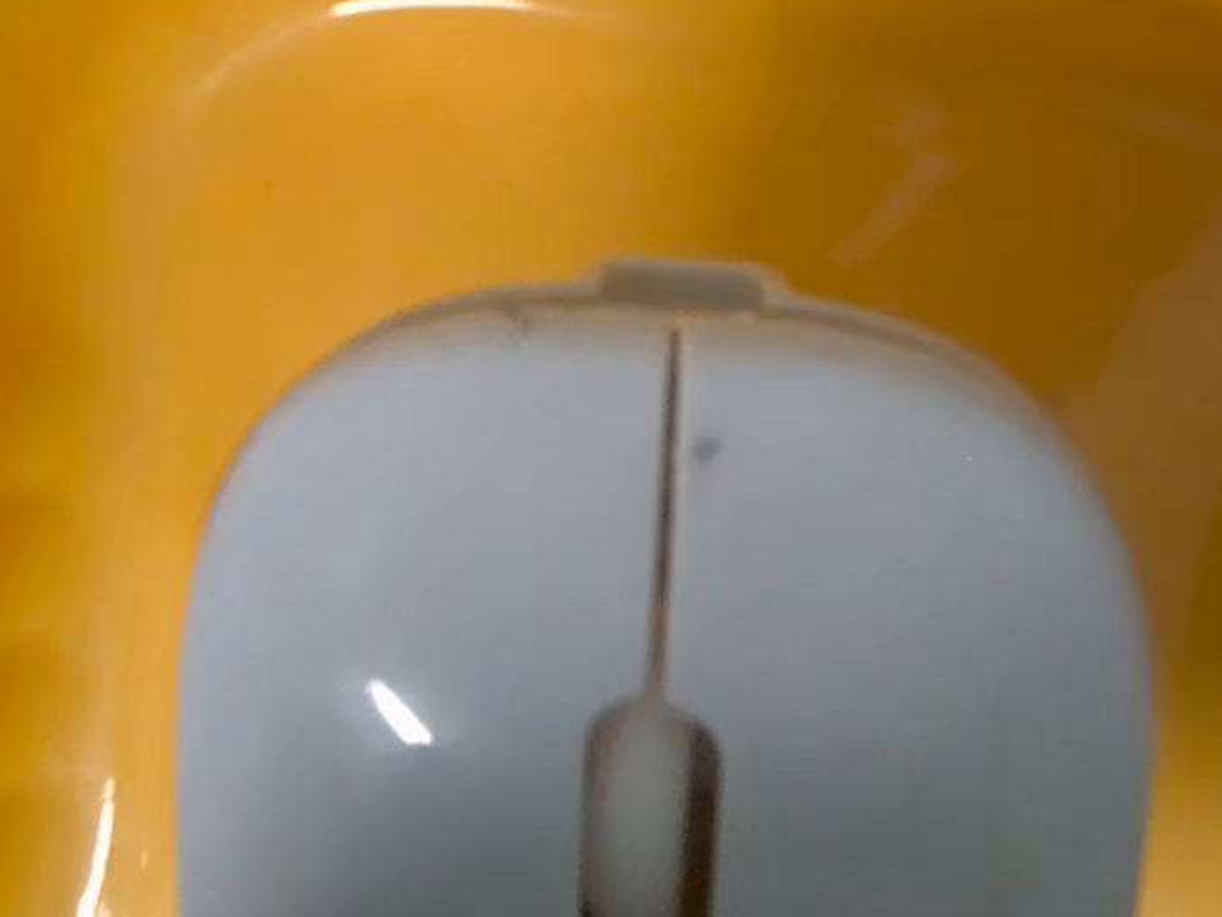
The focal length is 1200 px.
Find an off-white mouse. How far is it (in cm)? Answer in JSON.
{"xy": [675, 679], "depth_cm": 6.8}
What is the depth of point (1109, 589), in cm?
7.0
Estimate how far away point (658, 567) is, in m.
0.068
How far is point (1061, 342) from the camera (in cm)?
11.3
